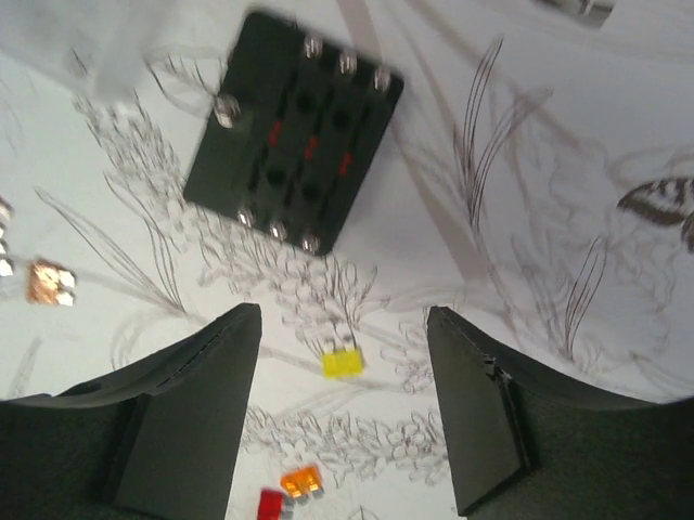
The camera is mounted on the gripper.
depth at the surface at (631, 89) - 7.2 inches
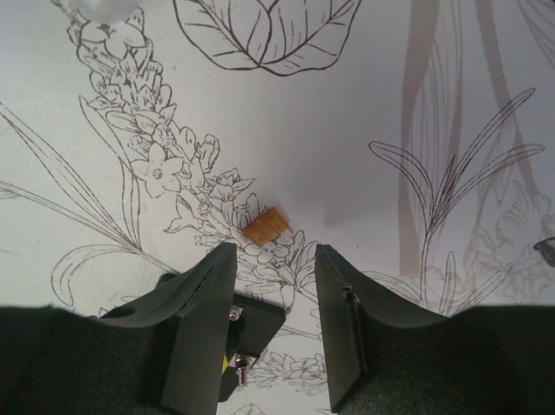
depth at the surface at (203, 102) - 5.1 inches
